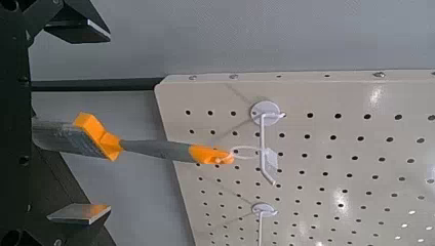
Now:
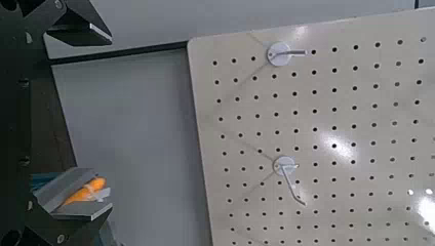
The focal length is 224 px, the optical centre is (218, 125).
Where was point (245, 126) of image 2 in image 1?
[224, 174]
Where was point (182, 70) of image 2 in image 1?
[155, 105]
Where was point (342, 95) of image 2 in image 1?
[337, 163]
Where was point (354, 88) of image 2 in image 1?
[354, 158]
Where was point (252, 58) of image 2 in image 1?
[232, 113]
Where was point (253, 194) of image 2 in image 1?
[232, 224]
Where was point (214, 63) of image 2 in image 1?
[188, 112]
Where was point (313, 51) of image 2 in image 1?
[309, 114]
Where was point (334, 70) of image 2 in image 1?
[333, 137]
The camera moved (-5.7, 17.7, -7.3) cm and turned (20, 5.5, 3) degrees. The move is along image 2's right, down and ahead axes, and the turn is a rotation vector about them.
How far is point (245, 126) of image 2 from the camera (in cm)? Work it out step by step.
Match in image 1: (224, 174)
Lens distortion: small
Corrected for the turn = (224, 174) rotated by (-20, -5.5, -3) degrees = (207, 267)
Shift in y = 267 - 126 = 141 px
Pixels from centre = 267 - 125 = 142 px
Depth = (focal length * move down - pixels from centre * move ahead) / shift = (224 * 17.7 - 142 * (-7.3)) / 141 = (3964.8 - (-1036.6)) / 141 = 5001.4 / 141 = 35.5 cm
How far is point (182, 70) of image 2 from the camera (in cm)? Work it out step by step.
Match in image 1: (155, 105)
Lens distortion: small
Corrected for the turn = (155, 105) rotated by (-20, -5.5, -3) degrees = (129, 190)
Shift in y = 190 - 70 = 120 px
Pixels from centre = 190 - 125 = 65 px
Depth = (focal length * move down - pixels from centre * move ahead) / shift = (224 * 17.7 - 65 * (-7.3)) / 120 = (3964.8 - (-474.5)) / 120 = 4439.3 / 120 = 37.0 cm
